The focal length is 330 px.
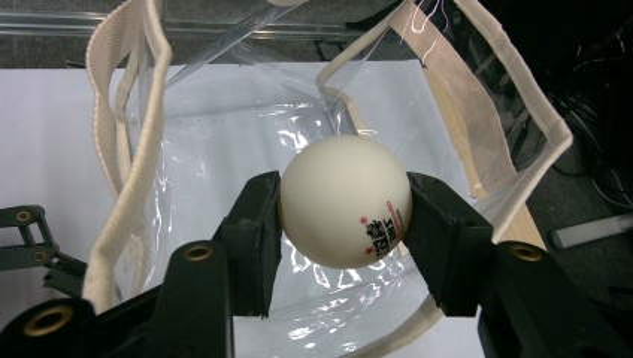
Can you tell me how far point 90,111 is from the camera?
0.302 metres

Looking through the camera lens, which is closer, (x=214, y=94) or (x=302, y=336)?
(x=302, y=336)

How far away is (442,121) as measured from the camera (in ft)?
1.385

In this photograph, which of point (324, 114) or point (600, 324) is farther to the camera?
point (324, 114)

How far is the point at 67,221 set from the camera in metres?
0.266

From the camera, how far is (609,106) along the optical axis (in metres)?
1.453

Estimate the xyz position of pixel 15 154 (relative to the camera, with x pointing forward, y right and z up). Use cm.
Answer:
(27.4, -25.5, 2.1)

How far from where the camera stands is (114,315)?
6.2 cm

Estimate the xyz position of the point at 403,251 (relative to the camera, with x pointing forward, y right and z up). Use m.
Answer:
(0.336, 0.092, -0.075)

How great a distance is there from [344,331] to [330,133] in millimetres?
205

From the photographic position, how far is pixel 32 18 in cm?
101.5

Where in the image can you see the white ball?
(344, 200)

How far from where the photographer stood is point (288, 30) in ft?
4.278

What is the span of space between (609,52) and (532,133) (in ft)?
1.601

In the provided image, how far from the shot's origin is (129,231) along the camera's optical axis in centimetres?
8.9

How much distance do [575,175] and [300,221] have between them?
67.59 inches

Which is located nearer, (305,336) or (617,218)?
(305,336)

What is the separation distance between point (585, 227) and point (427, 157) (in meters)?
1.287
